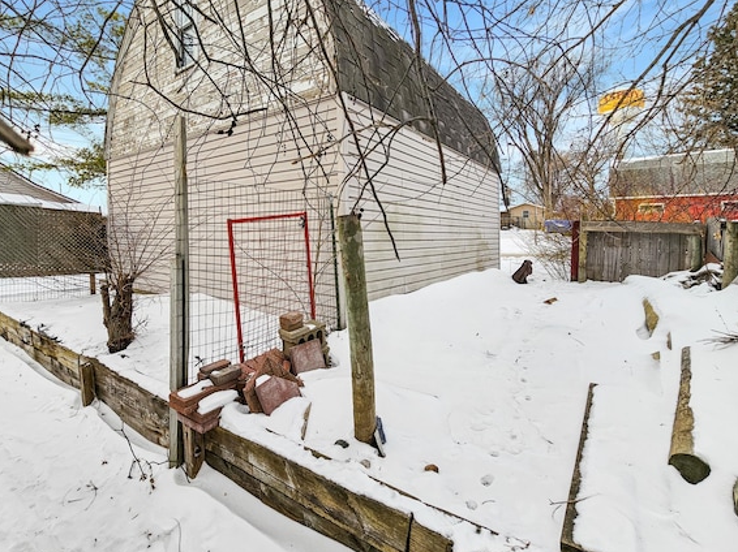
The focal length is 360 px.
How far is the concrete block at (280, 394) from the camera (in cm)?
244.1
